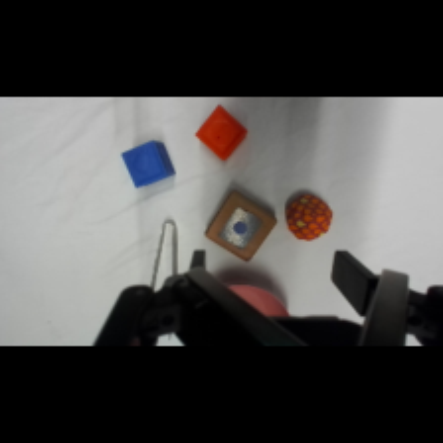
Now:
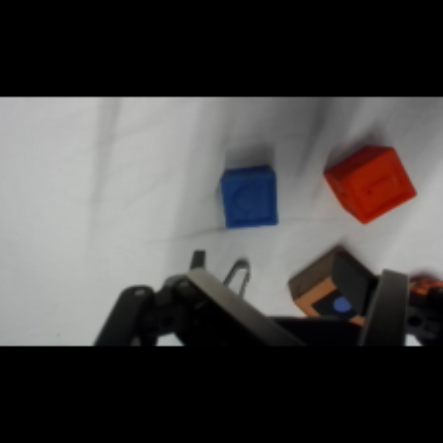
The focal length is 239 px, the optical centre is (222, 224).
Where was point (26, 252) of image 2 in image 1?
[12, 254]
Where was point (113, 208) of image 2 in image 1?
[67, 203]
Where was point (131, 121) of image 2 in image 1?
[65, 137]
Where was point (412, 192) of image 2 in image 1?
[244, 130]
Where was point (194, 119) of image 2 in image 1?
[105, 125]
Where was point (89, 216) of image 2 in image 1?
[52, 213]
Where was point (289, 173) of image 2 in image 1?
[178, 144]
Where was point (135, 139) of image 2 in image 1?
[70, 149]
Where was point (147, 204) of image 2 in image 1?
[89, 193]
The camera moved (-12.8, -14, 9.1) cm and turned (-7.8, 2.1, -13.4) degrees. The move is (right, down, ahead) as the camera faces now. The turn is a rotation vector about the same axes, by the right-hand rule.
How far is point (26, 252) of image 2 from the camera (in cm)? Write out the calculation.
Match in image 1: (12, 254)
Lens distortion: small
With the camera's turn undone = (12, 254) rotated by (7.8, -2.1, 13.4) degrees = (-3, 170)
Disparity in y = 170 − 252 = -82 px
Pixels from centre = 170 − 224 = -54 px
Depth = (focal length × move down − pixels from centre × move ahead) ÷ disparity = (239 × (-14) − (-54) × 9.1) ÷ (-82) = (-3346 − (-491.4)) ÷ (-82) = -2854.6 ÷ (-82) = 34.8 cm
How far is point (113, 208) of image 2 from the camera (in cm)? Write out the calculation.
Match in image 1: (67, 203)
Lens distortion: small
With the camera's turn undone = (67, 203) rotated by (7.8, -2.1, 13.4) degrees = (63, 130)
Disparity in y = 130 − 208 = -78 px
Pixels from centre = 130 − 224 = -94 px
Depth = (focal length × move down − pixels from centre × move ahead) ÷ disparity = (239 × (-14) − (-94) × 9.1) ÷ (-78) = (-3346 − (-855.4)) ÷ (-78) = -2490.6 ÷ (-78) = 31.9 cm
